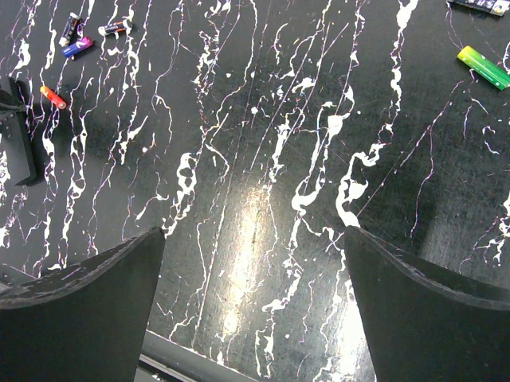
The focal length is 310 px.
**Distance between end-effector fingertips and the green battery seen at (484,67) in mm? Digits only.**
228

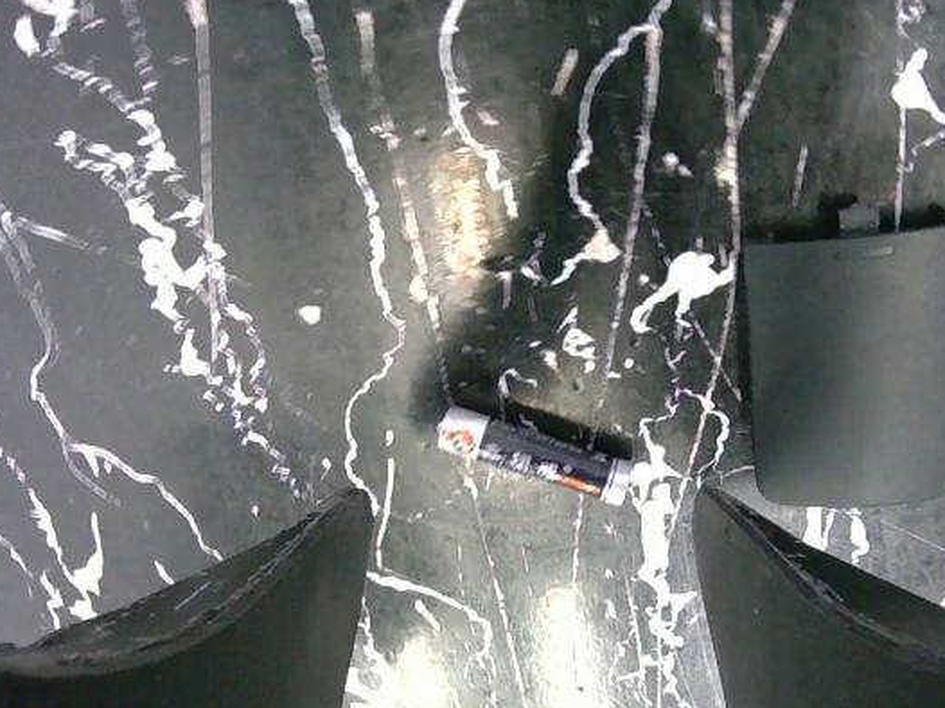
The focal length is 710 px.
**Distance between end-effector fingertips and the battery cover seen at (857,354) in mm? Digits only.**
71

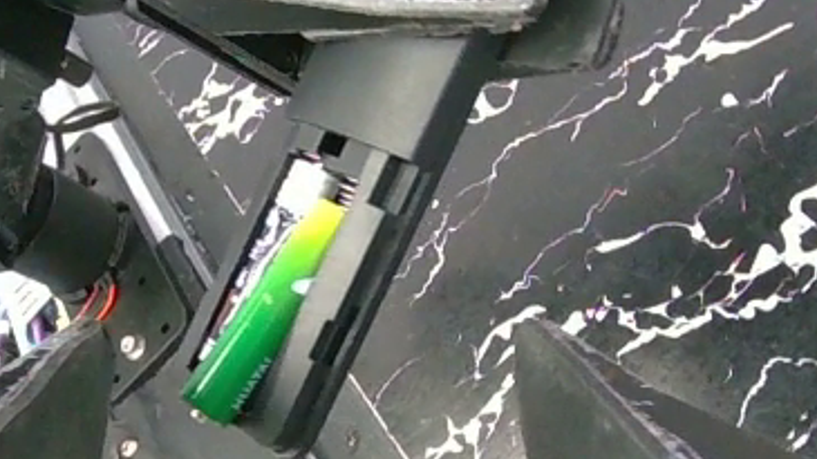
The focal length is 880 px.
**Distance between end-effector fingertips and the green battery seen at (269,301) in mm? Digits only.**
11

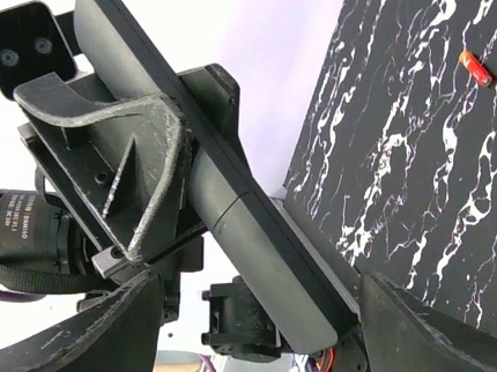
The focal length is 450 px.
**Distance between end-effector fingertips and the orange-red battery in mm? Digits only.**
332

